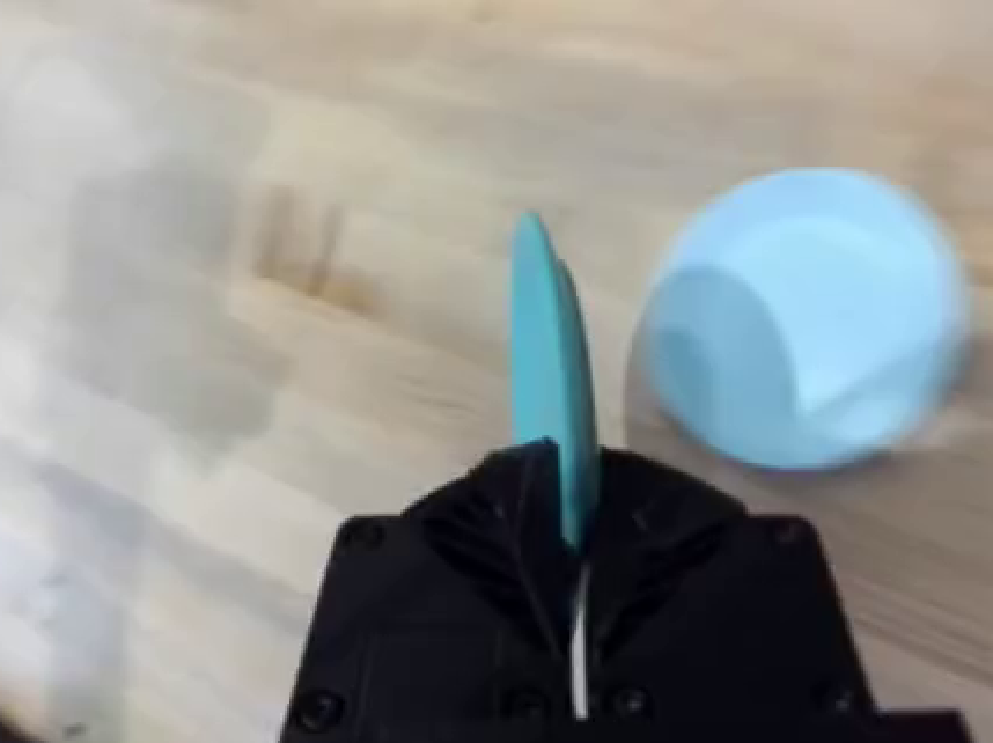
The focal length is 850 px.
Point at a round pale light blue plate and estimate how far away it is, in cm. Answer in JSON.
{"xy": [808, 322], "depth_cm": 32.4}
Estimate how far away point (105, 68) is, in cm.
46.4
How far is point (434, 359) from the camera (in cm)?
38.9
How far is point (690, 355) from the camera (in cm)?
34.0
